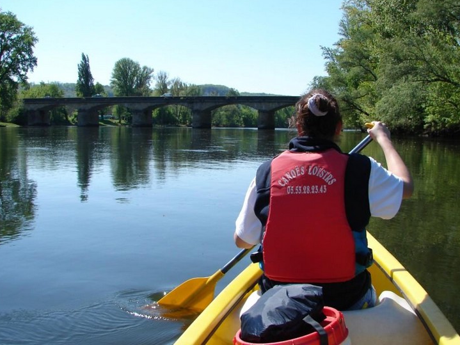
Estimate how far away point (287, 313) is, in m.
2.000
